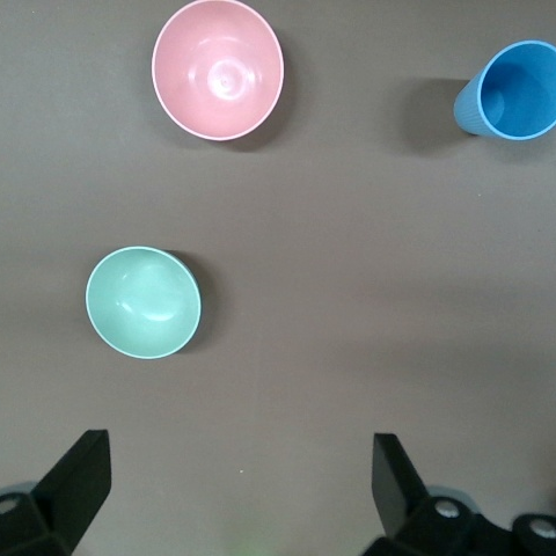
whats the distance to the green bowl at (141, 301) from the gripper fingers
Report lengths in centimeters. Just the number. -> 43.4
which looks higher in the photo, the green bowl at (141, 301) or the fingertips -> the green bowl at (141, 301)
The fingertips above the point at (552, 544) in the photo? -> yes
